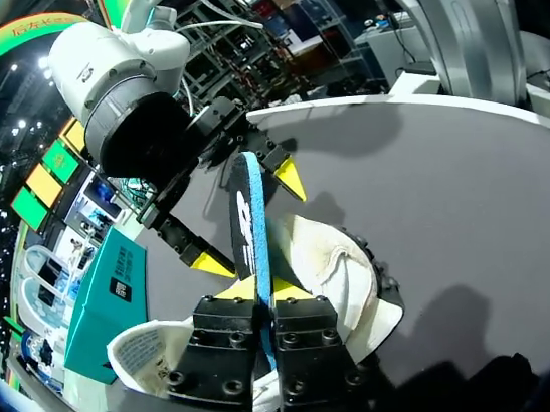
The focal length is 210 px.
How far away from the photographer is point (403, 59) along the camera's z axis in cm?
69.5

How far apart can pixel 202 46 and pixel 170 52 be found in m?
2.164

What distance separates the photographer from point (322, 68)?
285.4 cm

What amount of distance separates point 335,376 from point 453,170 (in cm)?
22.4

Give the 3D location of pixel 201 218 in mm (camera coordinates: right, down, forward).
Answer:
(-164, 29, 456)

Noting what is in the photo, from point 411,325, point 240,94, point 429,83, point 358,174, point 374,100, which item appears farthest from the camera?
point 240,94

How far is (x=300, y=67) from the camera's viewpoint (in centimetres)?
254.0

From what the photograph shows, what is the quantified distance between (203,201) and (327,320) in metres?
0.481

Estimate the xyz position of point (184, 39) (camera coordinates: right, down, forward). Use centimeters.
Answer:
(-13.4, -24.5, 22.2)

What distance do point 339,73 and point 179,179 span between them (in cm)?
285.3

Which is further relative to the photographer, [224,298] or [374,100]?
[374,100]

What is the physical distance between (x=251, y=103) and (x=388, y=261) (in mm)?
2620

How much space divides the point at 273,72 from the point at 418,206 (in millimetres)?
3034

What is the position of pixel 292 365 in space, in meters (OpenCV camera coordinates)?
(0.006, 0.053, 0.056)

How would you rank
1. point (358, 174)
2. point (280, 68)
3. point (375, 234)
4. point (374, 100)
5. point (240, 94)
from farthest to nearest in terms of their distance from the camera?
point (280, 68), point (240, 94), point (374, 100), point (358, 174), point (375, 234)

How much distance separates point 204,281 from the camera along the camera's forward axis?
31.0 cm

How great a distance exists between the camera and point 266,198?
0.345 metres

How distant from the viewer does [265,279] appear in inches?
3.90

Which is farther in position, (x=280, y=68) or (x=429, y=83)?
(x=280, y=68)

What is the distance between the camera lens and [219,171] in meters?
0.574

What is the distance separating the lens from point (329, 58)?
9.208ft

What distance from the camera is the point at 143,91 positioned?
0.305ft

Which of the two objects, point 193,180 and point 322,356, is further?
point 193,180
